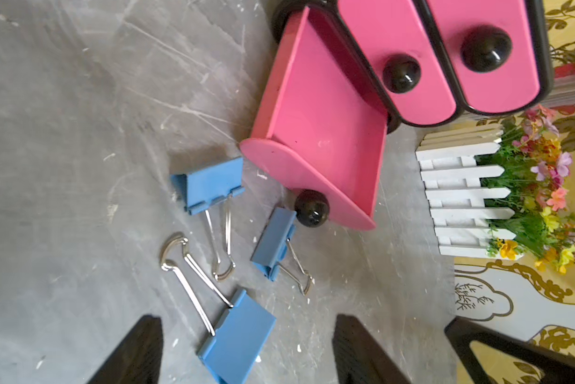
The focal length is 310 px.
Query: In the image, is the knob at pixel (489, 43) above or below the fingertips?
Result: Above.
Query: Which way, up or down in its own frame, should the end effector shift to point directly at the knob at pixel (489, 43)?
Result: Up.
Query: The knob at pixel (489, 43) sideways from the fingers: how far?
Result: Right by 17.3 cm.
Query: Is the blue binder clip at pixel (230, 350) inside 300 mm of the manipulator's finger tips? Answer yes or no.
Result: Yes.
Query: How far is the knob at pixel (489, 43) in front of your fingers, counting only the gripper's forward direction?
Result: 16.6 cm.
